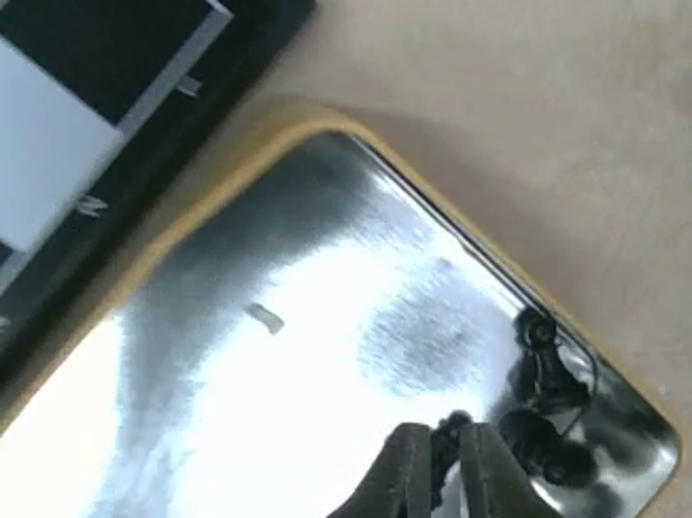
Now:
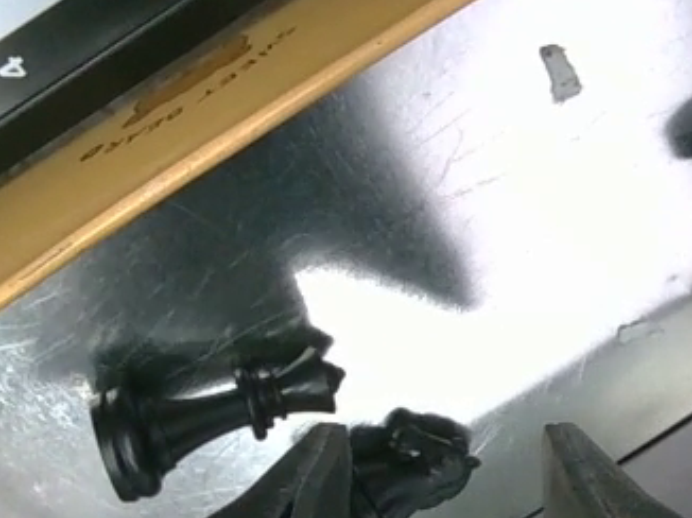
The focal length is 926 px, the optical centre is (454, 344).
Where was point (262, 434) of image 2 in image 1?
out of view
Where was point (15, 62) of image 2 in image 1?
out of view
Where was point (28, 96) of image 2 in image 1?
out of view
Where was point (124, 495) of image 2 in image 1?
out of view
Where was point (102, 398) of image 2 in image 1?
out of view
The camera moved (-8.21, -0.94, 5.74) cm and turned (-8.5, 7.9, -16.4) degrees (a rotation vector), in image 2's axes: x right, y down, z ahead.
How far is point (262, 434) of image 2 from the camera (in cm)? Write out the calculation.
In image 1: out of view, so can't triangulate
Estimated depth ~ 16.5 cm
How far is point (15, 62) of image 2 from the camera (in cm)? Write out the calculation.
In image 1: out of view, so can't triangulate
Estimated depth ~ 11.2 cm
